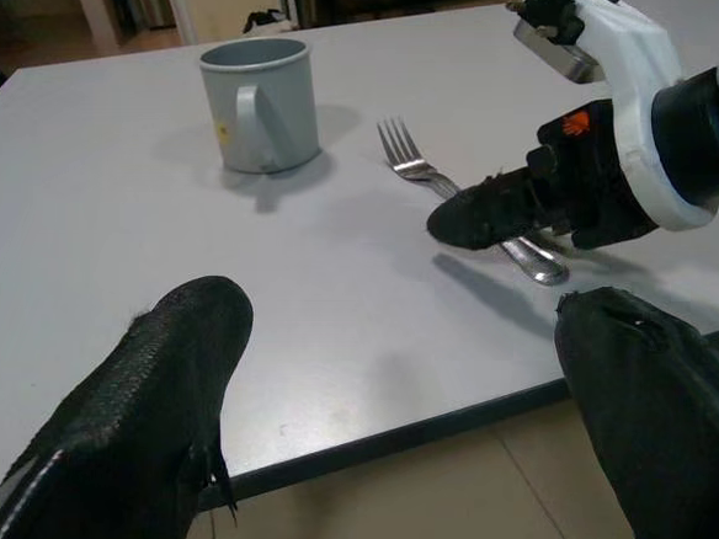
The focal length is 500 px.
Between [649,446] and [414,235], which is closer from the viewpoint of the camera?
[649,446]

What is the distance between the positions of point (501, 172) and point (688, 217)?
7.02 inches

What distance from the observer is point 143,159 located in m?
0.401

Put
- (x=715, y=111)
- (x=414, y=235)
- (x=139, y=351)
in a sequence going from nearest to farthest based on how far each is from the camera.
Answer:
(x=139, y=351) → (x=715, y=111) → (x=414, y=235)

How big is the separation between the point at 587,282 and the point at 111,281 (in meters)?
0.253

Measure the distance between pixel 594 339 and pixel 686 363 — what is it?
0.019 metres

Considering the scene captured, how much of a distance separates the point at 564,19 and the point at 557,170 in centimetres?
5.7

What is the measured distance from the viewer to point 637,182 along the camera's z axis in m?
0.172

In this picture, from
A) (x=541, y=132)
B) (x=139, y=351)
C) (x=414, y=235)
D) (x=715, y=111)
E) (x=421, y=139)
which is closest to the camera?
(x=139, y=351)

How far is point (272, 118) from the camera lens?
338mm

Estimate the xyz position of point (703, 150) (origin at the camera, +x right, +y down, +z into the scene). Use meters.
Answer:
(0.109, -0.038, 0.158)

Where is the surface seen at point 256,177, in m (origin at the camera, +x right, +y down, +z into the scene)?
(-0.074, -0.066, 0.365)

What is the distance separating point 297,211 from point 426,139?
0.132 meters

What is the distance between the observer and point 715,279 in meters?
0.244

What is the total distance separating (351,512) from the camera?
2.719 ft

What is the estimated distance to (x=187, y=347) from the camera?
0.073m

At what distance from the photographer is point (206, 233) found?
1.021 ft

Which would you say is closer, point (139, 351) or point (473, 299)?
point (139, 351)

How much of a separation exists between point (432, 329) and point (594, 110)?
0.113 metres

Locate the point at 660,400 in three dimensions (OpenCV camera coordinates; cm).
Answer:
(4.1, 1.8, 6.9)

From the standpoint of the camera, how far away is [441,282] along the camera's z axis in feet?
0.848

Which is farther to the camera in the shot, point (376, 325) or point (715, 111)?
point (376, 325)

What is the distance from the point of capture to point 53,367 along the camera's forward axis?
23.1 cm
